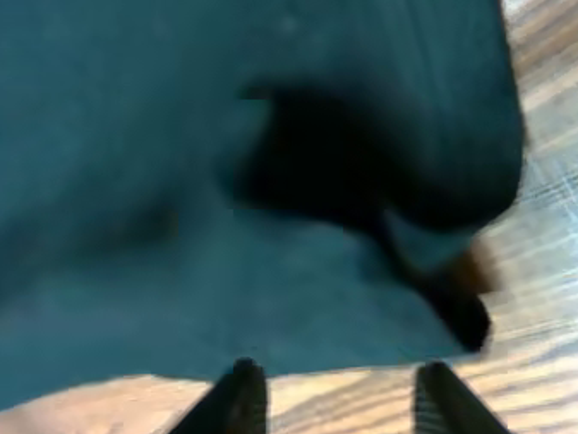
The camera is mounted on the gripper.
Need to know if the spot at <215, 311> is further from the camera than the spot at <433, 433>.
yes
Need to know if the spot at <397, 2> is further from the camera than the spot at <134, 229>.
no
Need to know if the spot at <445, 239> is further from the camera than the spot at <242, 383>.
yes
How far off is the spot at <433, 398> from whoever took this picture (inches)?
3.3 in
